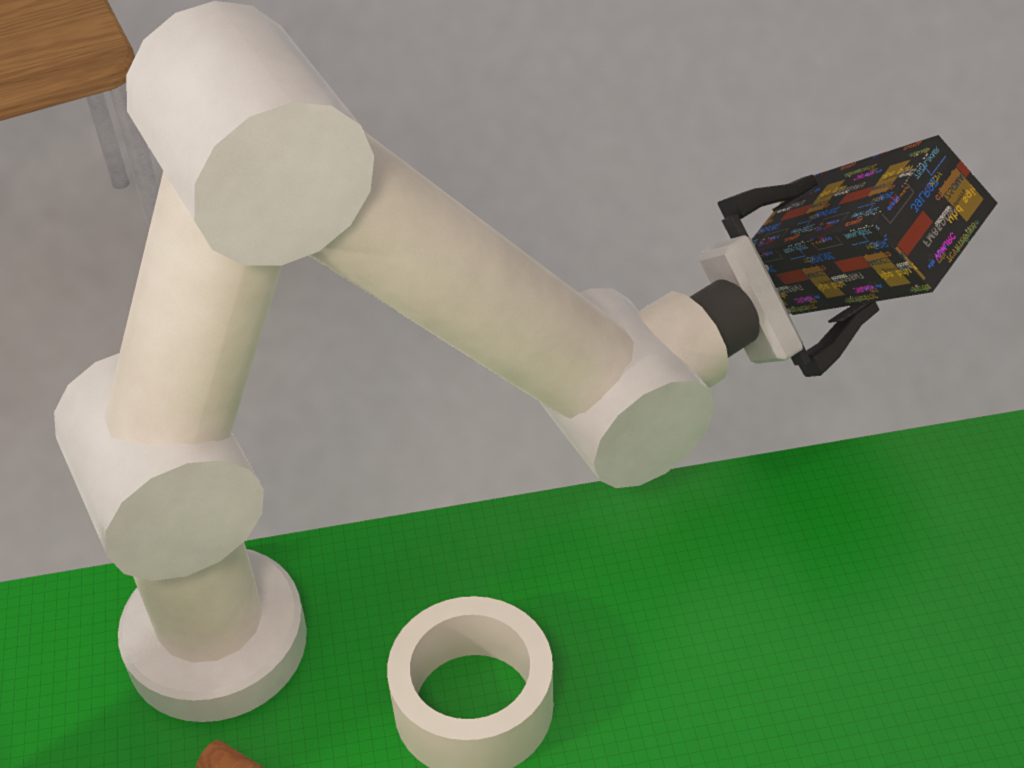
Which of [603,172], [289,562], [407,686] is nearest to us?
[407,686]

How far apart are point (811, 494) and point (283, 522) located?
92.8cm

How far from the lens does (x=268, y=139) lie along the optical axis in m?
0.644

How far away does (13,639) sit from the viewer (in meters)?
0.964

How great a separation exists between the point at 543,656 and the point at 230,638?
20.1 cm

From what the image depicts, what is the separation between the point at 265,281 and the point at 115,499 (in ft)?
0.482

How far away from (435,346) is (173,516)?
1.240 m

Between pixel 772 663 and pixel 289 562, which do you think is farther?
pixel 289 562

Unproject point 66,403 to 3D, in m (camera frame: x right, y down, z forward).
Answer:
(-0.257, 0.011, 0.808)

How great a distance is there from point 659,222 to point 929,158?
1.243m

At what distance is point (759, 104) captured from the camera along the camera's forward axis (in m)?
2.380

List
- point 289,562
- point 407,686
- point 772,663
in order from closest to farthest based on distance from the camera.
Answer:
point 407,686, point 772,663, point 289,562

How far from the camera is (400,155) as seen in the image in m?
2.314

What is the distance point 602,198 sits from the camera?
2.222m

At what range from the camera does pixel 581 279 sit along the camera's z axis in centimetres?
209.5

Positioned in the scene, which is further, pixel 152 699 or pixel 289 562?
pixel 289 562

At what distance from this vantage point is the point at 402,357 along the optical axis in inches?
78.51

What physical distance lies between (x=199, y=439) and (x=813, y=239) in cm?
45.8

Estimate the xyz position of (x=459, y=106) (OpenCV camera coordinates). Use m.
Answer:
(-0.090, -0.475, 2.402)

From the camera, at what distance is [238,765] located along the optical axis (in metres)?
0.866

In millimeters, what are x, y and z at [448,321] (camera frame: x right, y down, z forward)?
(-36, -35, 792)

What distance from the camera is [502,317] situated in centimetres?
80.4
